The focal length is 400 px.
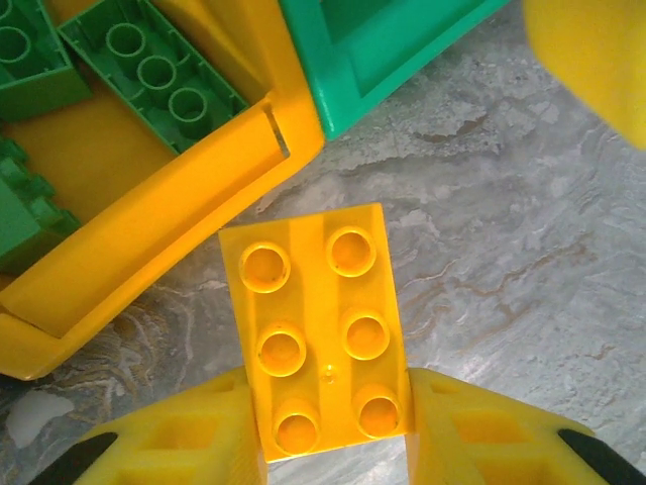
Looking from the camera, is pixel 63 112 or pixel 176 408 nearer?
pixel 176 408

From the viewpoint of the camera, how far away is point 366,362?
0.254 feet

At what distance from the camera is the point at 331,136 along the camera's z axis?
0.140 metres

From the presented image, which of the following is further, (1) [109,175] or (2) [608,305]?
(2) [608,305]

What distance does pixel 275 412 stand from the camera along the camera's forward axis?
0.250 ft

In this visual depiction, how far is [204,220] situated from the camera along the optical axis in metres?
0.125

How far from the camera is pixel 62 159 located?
15.0cm

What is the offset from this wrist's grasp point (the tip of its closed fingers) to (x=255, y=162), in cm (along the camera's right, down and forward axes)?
(-2.4, -6.1, 3.5)

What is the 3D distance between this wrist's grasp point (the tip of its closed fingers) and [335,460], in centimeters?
8.3

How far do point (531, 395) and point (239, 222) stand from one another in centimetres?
14.9

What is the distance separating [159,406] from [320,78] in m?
0.101

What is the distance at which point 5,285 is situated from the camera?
11.2 centimetres

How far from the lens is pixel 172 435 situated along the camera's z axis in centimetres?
7.1

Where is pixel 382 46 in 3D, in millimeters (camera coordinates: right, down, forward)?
(19, -67, 135)

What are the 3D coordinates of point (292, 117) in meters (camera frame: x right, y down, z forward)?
(-0.011, -0.040, 0.127)

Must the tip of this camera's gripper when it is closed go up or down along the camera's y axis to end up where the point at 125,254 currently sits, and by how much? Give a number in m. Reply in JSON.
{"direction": "up", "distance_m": 0.032}

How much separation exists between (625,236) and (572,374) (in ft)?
0.243

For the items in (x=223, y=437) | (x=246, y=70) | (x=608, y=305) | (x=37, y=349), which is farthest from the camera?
(x=608, y=305)

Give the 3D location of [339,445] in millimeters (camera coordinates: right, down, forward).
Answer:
(2, 40, 78)

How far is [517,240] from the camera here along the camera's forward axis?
184 mm

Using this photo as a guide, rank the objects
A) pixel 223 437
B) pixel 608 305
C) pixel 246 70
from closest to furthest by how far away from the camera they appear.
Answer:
pixel 223 437
pixel 246 70
pixel 608 305

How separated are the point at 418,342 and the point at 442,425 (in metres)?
0.107

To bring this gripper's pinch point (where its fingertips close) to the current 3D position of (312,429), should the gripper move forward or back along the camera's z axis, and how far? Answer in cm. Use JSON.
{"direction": "back", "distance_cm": 1.7}

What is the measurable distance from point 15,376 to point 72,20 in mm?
116

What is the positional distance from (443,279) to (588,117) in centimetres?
11.8

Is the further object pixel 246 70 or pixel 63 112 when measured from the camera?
pixel 63 112

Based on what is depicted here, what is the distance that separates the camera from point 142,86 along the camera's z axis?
0.143 metres
